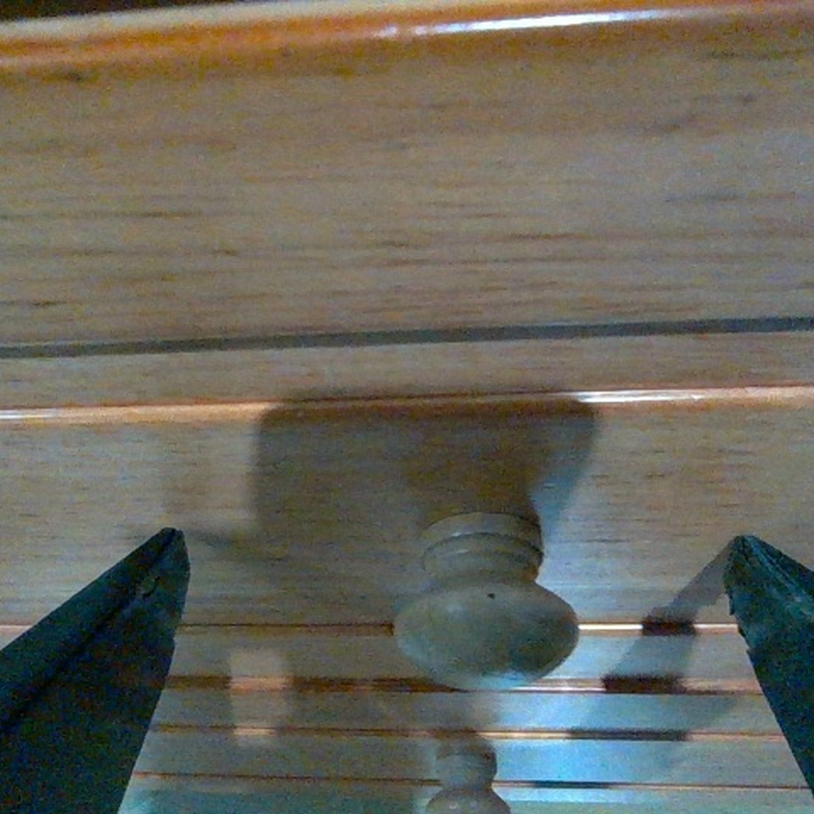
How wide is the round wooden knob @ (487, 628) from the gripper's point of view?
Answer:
1.9cm
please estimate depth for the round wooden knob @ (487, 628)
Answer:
8.3cm
